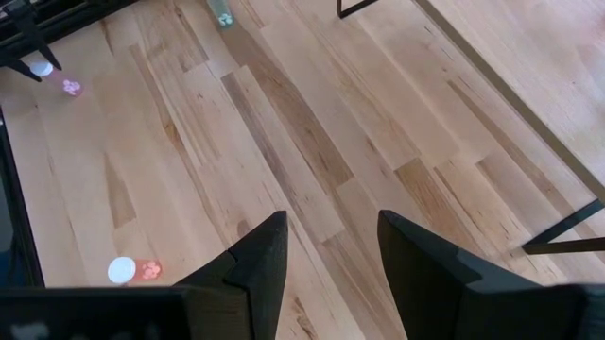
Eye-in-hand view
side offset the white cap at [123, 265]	left by 20.3cm
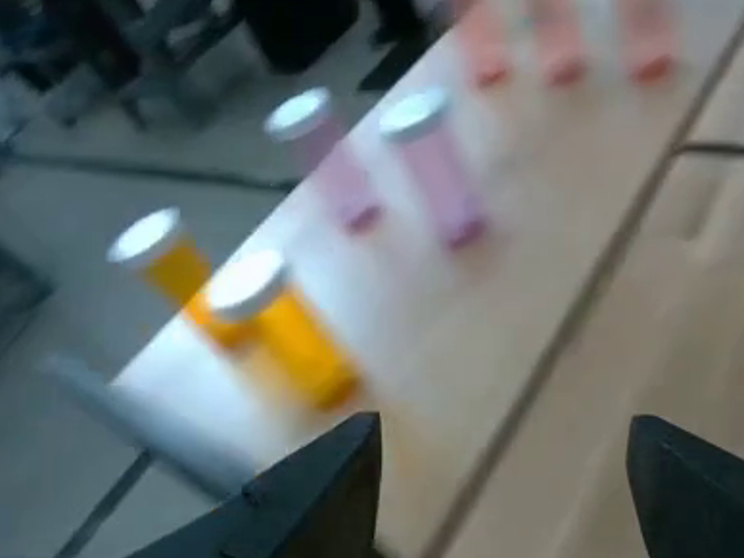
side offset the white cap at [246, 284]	left by 7.8cm
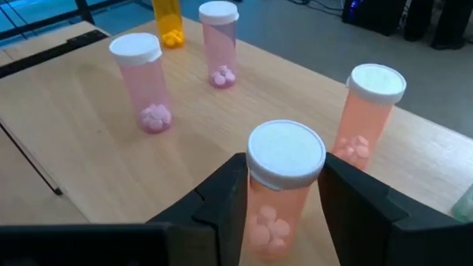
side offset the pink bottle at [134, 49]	left by 7.9cm
